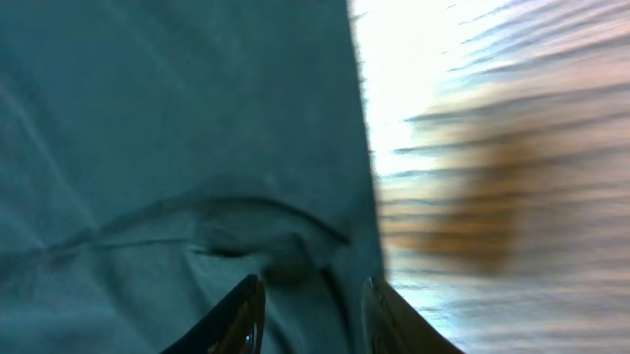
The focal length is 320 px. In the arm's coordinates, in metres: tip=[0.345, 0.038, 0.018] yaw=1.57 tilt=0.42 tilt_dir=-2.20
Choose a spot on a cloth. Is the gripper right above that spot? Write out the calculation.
Cloth: pixel (187, 182)
Where the gripper would land: (338, 254)
Error right in the picture ~ -0.071 m
Error up in the picture ~ 0.023 m
Picture right, in the arm's axes = (cos(yaw), sin(yaw)) = (cos(1.57), sin(1.57)) = (0.001, 1.000)
Picture up, in the arm's axes = (-sin(yaw), cos(yaw)) = (-1.000, 0.001)
Move = error right * picture right + error up * picture up = -0.071 * (0.001, 1.000) + 0.023 * (-1.000, 0.001) = (-0.023, -0.071) m
Goal = tip + move = (0.345, 0.038) + (-0.023, -0.071) = (0.322, -0.033) m
Length of the move = sqrt((-0.023)**2 + (-0.071)**2) = 0.075 m
Lined up (within 0.02 m)? 0.075 >= 0.02, so no
